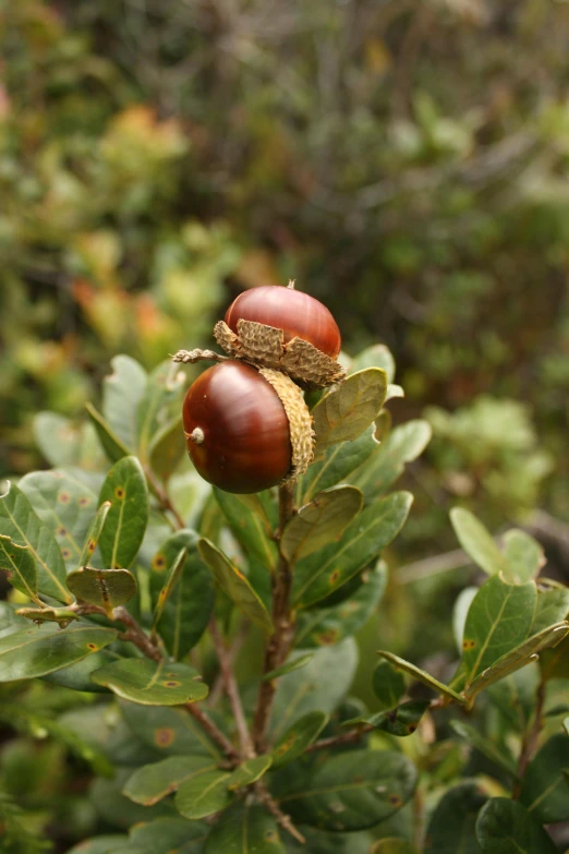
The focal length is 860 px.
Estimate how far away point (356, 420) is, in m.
0.144
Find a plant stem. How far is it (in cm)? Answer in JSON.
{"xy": [279, 625], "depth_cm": 16.9}
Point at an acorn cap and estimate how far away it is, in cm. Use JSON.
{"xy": [279, 353], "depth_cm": 14.0}
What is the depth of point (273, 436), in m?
0.135
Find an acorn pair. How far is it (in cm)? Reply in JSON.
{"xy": [262, 389], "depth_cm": 13.8}
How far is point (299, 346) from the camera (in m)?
0.139
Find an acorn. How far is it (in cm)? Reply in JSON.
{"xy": [246, 428], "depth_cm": 13.5}
